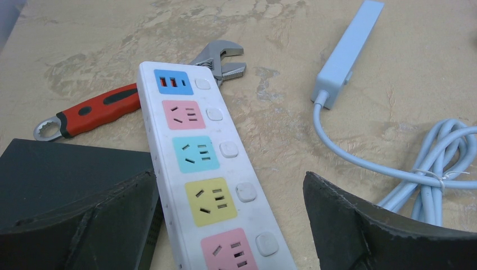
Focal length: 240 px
In this image, the pale blue power strip @ (335, 74) sits on the gripper's right.
Projected onto the approach axis, the distance from the fingertips to the pale blue power strip @ (335, 74) comes to 5.3 inches.
